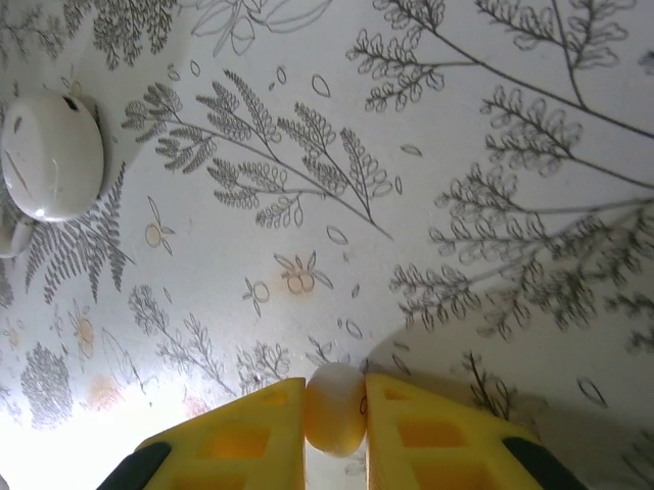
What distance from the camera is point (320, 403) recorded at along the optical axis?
8.7cm

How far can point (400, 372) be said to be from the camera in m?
0.094

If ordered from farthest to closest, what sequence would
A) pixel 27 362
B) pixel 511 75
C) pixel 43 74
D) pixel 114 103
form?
1. pixel 27 362
2. pixel 43 74
3. pixel 114 103
4. pixel 511 75

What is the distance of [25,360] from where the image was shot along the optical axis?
0.210 m

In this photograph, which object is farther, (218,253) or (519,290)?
(218,253)

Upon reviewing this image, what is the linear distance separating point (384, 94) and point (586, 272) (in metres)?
0.055

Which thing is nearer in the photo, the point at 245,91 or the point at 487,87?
the point at 487,87

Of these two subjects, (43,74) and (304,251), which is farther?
(43,74)

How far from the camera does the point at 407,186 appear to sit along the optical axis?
0.089 m

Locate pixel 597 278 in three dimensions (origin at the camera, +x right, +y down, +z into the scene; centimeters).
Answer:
(4.8, 0.6, 7.1)

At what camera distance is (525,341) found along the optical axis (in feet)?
0.257

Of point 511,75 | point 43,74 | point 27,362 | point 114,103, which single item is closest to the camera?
point 511,75

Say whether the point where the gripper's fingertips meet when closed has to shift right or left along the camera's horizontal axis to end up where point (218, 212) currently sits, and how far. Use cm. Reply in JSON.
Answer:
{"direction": "left", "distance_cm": 3.5}

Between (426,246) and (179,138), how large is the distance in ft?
0.288

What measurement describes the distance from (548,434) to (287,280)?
6.9 centimetres

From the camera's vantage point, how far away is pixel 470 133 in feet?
0.264

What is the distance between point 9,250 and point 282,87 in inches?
6.89

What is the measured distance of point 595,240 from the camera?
2.78 inches

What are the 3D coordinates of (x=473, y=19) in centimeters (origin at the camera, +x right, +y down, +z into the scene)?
(2.8, -4.5, 7.8)

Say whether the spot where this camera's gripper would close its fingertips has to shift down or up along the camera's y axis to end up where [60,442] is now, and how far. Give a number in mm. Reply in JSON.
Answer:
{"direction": "down", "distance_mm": 63}

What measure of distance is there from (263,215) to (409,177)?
0.044m

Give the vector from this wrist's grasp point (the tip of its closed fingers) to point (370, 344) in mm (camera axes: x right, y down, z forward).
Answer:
(9, -11, 4)

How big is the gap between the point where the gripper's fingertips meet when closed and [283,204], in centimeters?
5.0

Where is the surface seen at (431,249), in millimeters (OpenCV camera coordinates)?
(22, 1, 87)

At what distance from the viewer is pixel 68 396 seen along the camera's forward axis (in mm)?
187

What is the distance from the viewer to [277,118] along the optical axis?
0.106 metres
